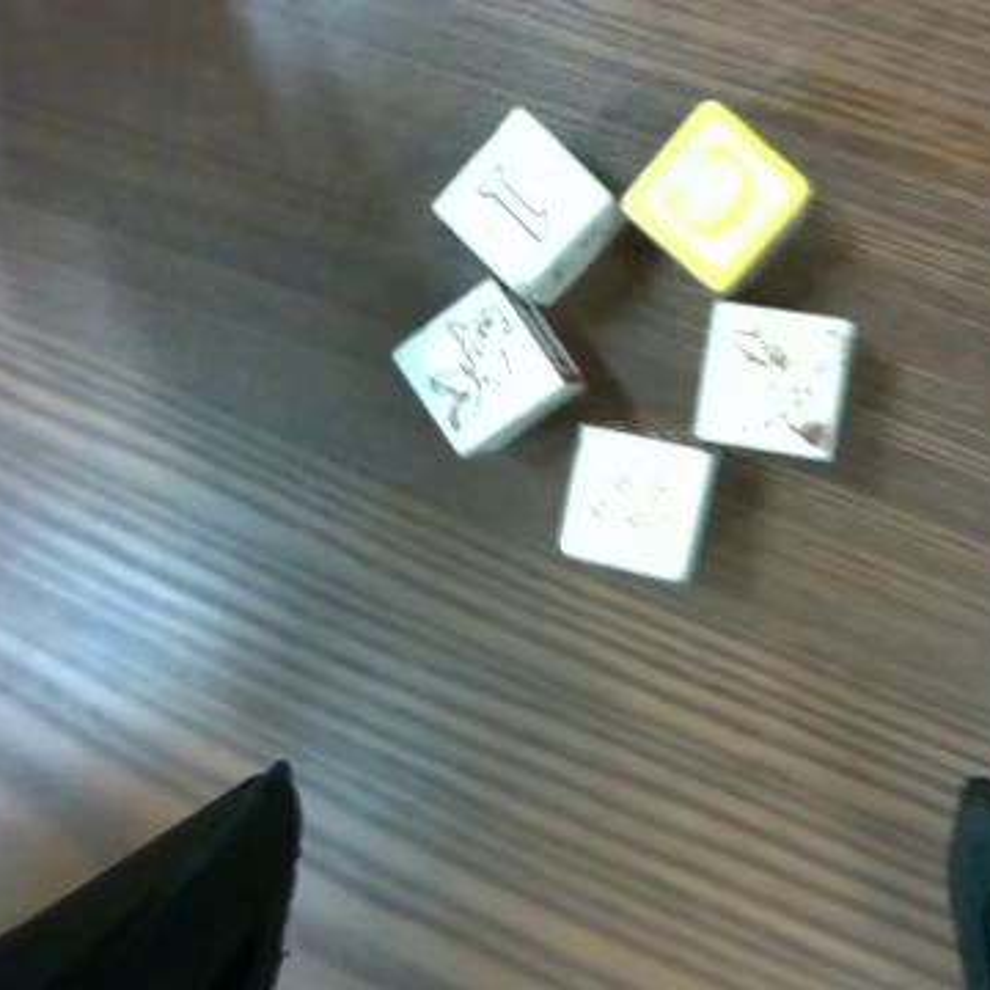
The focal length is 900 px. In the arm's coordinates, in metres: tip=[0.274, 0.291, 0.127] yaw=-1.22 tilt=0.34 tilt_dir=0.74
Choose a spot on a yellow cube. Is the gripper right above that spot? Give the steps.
Yellow cube: at (713, 191)
Going straight down, the gripper lands at: (697, 568)
Error right in the picture ≈ 0.003 m
Error up in the picture ≈ 0.087 m
Picture right, in the arm's axes = (cos(yaw), sin(yaw)) = (cos(-1.22), sin(-1.22)) = (0.344, -0.939)
Picture up, in the arm's axes = (-sin(yaw), cos(yaw)) = (0.939, 0.344)
Move = error right * picture right + error up * picture up = 0.003 * (0.344, -0.939) + 0.087 * (0.939, 0.344) = (0.083, 0.027) m
Target = tip + move = (0.274, 0.291) + (0.083, 0.027) = (0.357, 0.318) m
Length of the move = sqrt(0.083^2 + 0.027^2) = 0.087 m
Lined up (within 0.02 m)? 0.087 >= 0.02, so no
